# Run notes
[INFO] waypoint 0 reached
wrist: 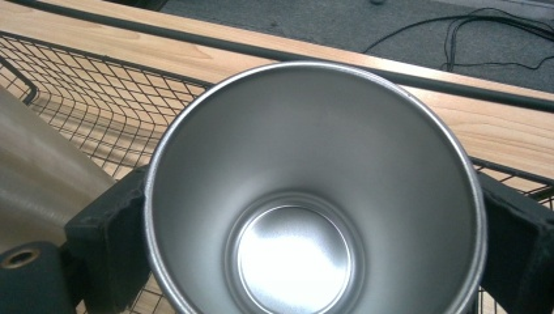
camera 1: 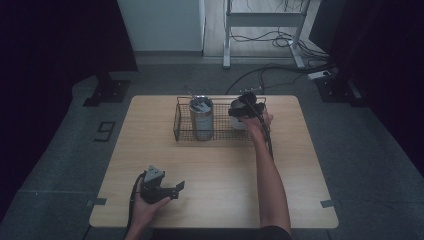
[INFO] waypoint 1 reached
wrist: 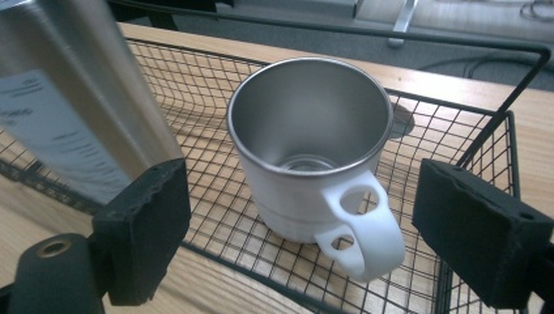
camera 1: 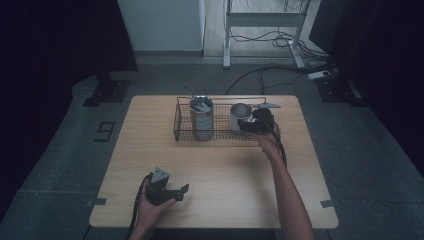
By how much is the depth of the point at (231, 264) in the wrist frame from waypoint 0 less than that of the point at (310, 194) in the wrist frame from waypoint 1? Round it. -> 0.03 meters
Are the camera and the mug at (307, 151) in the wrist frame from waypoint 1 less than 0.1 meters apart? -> no
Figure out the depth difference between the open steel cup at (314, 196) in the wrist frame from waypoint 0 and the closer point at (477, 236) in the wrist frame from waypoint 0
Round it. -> 0.05 meters
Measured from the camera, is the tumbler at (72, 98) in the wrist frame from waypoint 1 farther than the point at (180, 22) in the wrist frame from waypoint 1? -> no
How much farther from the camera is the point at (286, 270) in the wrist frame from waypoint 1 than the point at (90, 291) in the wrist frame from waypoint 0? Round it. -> 0.14 meters
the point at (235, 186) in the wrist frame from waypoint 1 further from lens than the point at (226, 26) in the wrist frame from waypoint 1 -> no
